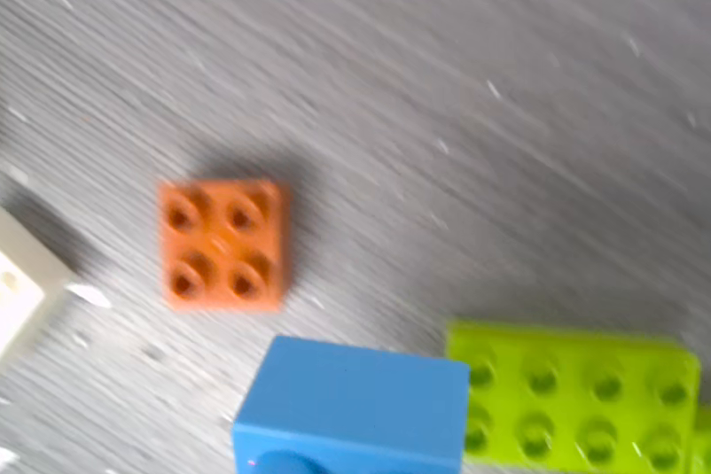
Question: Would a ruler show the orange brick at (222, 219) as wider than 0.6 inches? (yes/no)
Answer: yes

